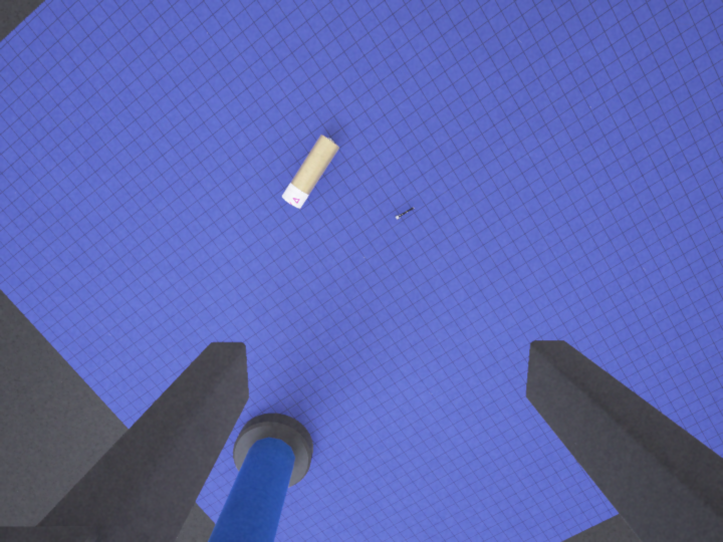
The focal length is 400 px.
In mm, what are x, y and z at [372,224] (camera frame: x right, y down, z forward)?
(11, -47, 410)

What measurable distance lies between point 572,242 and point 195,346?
415 mm

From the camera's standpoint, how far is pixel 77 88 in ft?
1.269

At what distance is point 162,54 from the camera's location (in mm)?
377

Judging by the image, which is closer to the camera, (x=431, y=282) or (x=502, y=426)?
(x=431, y=282)

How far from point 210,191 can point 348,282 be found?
168 mm

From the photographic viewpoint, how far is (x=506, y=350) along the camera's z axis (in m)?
0.438

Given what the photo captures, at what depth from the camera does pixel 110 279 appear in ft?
1.417

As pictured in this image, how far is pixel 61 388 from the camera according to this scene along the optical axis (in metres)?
1.462

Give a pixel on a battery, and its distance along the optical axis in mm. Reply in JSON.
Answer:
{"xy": [310, 171], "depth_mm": 378}

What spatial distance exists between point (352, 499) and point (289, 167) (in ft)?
1.296

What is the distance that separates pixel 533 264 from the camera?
41.5 cm

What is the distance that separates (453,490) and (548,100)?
17.27 inches

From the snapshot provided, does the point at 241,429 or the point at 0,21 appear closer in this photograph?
the point at 241,429

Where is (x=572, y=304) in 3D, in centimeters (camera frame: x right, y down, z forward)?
(22.1, 3.5, 42.4)

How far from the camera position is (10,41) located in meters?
0.378

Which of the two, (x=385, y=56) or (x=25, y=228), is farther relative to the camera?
(x=25, y=228)

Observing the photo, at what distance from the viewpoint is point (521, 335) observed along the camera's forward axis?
0.434 m
